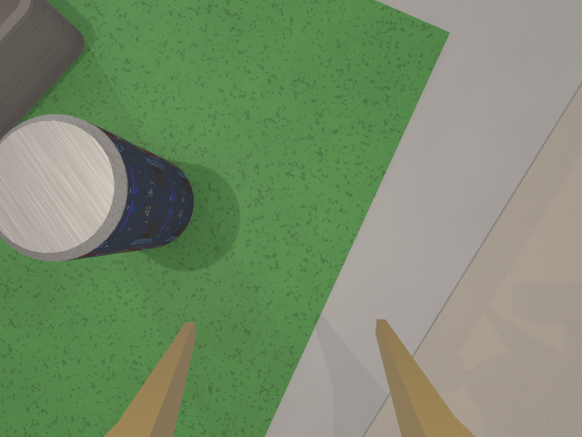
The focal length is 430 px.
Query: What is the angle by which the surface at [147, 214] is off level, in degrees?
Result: 90
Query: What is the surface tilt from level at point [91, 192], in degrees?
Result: 0
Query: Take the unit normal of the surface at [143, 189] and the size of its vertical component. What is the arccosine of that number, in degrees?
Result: 90
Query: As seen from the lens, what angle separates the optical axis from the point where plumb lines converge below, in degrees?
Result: 2
